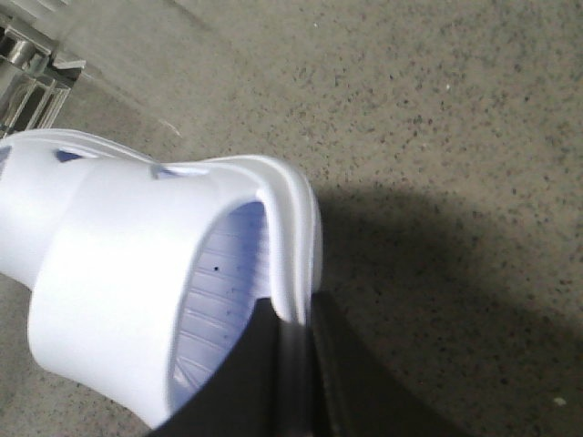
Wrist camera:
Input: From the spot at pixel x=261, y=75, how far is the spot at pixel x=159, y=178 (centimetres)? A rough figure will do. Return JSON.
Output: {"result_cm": 26}
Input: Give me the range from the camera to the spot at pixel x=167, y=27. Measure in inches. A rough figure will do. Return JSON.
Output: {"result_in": 23}
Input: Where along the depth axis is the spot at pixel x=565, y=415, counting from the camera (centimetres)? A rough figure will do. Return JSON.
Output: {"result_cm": 15}
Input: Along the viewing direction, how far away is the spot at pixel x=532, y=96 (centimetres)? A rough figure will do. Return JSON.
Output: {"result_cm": 21}
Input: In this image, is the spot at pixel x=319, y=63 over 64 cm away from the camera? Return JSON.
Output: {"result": false}
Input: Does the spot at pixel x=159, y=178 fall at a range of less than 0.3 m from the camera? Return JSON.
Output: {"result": true}
